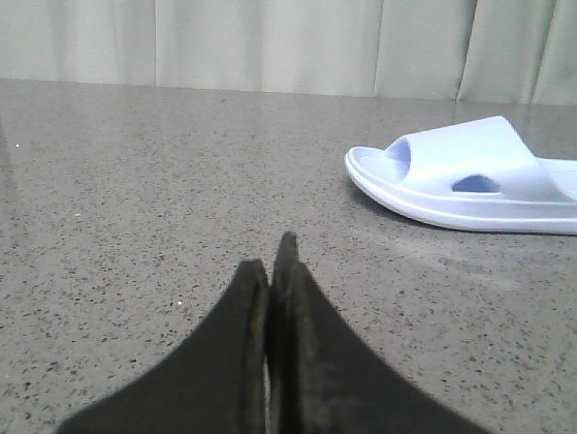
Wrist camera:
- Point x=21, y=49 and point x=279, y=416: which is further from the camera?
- point x=21, y=49
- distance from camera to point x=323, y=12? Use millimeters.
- 672 millimeters
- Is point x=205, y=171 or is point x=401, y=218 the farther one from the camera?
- point x=205, y=171
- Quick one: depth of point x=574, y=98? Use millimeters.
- 707 millimeters
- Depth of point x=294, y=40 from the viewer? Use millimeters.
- 693 millimeters
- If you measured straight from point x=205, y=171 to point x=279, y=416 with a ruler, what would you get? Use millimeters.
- 359 millimeters
